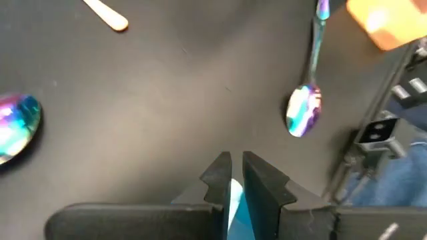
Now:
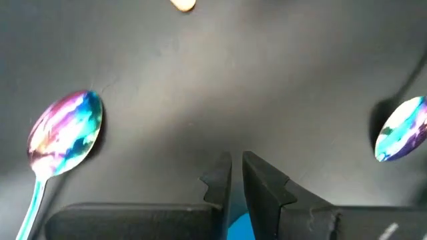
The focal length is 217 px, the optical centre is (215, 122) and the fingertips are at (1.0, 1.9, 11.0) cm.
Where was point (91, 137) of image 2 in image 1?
[19, 145]
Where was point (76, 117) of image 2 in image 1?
[10, 121]
